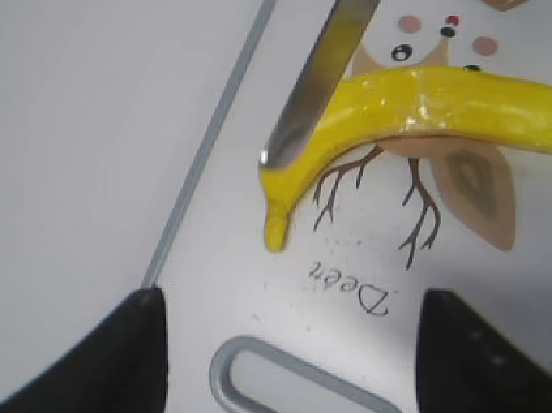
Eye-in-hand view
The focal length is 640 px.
* **gap fingertips the board seen at (x=253, y=73) (millimeters):** 277
